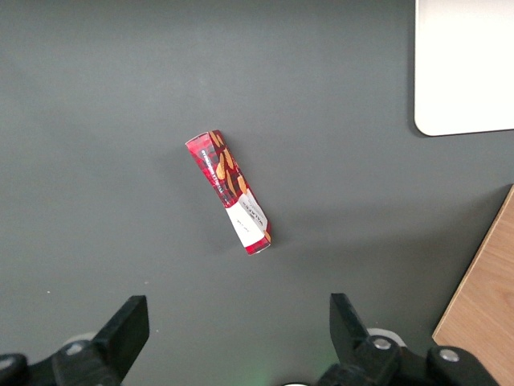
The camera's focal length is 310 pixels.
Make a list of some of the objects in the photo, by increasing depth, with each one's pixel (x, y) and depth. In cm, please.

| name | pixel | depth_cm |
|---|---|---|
| red snack box | [210, 150] | 49.2 |
| wooden board | [479, 318] | 54.4 |
| silver laptop | [464, 71] | 55.4 |

